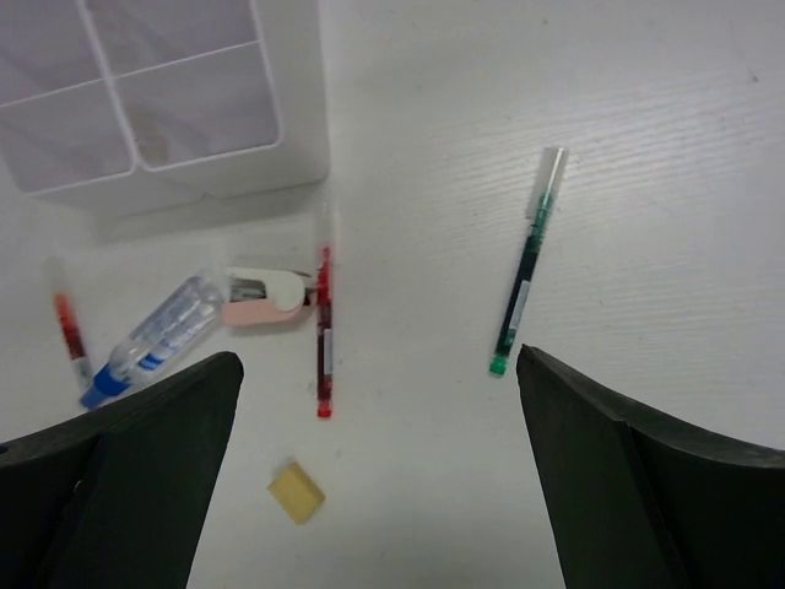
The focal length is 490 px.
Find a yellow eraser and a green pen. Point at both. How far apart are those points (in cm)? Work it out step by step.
Yellow eraser: at (292, 487), depth ≈ 31.6 cm
Green pen: at (555, 156), depth ≈ 29.6 cm
Difference across the image ≈ 26.8 cm
Depth difference = 31.6 − 29.6 = 2.0 cm
Distance = √(difference across the image² + depth difference²) = √(26.8² + 2.0²) = 26.9 cm
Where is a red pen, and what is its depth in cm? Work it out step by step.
Position in the image: (325, 264)
Edge pixels: (324, 244), (324, 419)
Size in pixels = 419 − 244 = 175 px
Physical size ≈ 11.5 cm
Depth = focal length × physical size / size in pixels = 490 × 11.5 / 175 = 32.2 cm
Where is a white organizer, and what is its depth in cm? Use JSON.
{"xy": [140, 104], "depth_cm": 28.3}
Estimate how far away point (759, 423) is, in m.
0.262
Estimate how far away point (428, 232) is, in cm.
31.2
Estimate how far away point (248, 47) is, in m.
0.248
